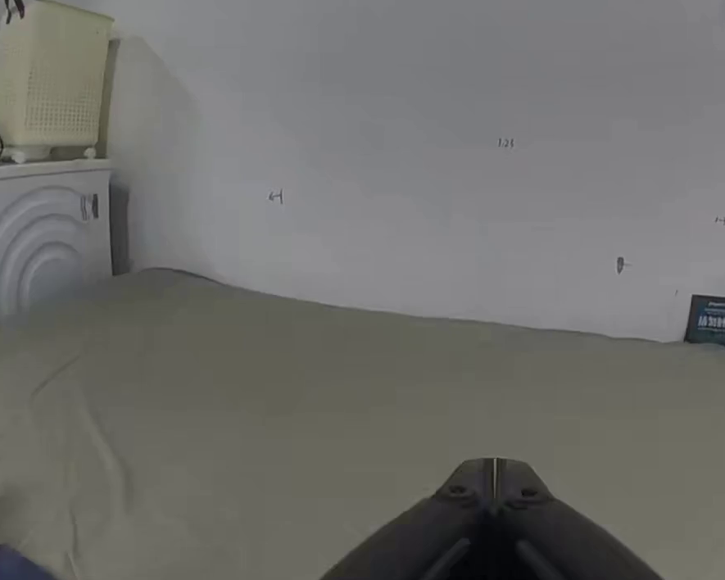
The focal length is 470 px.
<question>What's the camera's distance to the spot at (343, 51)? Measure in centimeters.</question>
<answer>119.7 cm</answer>
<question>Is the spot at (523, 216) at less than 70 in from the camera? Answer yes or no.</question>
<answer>yes</answer>
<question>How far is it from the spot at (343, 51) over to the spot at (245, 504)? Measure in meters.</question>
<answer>1.135 m</answer>
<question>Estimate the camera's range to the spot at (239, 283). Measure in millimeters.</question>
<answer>1455 mm</answer>
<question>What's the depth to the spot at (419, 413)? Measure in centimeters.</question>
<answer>70.1 cm</answer>
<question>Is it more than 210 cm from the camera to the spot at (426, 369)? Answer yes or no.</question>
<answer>no</answer>
